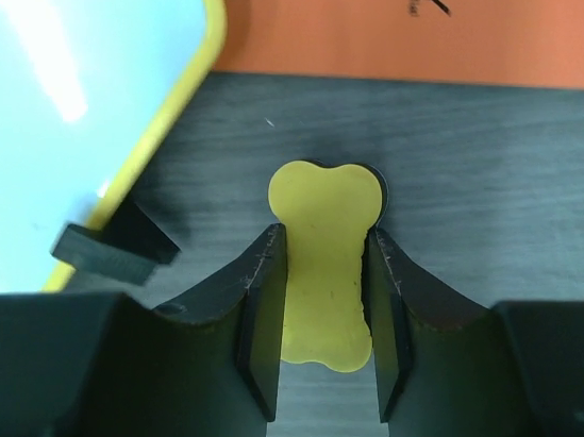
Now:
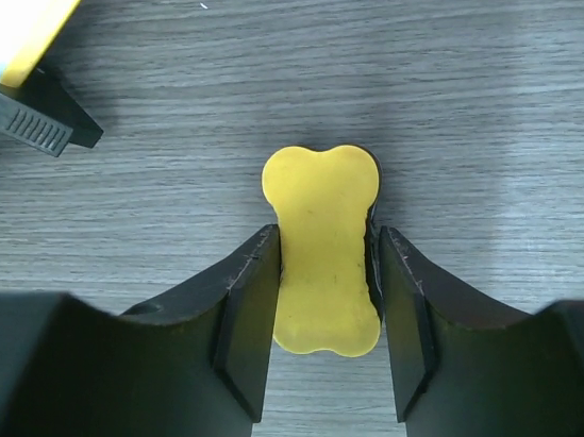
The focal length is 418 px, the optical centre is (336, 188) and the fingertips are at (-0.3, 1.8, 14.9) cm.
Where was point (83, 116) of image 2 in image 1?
[159, 236]
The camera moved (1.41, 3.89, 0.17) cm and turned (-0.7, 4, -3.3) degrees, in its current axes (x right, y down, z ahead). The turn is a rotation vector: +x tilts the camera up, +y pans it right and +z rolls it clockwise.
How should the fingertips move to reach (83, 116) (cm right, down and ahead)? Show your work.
Same point in image 1: (159, 236)
Lens distortion: small
Without the rotation = (159, 236) rotated by (0.7, -4, 3.3) degrees = (121, 221)
Disparity in y = 221 − 116 = 105 px
Pixels from centre = 221 − 188 = 33 px
Depth = (focal length × move down − pixels from centre × move ahead) ÷ disparity = (418 × 3.89 − 33 × 0.17) ÷ 105 = (1626.02 − 5.61) ÷ 105 = 1620.41 ÷ 105 = 15.4 cm
Right of the camera = (x − centre x) × depth ÷ focal length = (83 − 336) × 15.4 ÷ 418 = -9.3 cm
Down from the camera = (y − centre y) × depth ÷ focal length = (116 − 188) × 15.4 ÷ 418 = -2.7 cm
From the fingertips = (right, down, depth) − fingertips = (-9.3, -2.7, 15.4) − (-0.3, 1.8, 14.9) = (-9.0, -4.5, 0.5) cm
Between the fingers? no
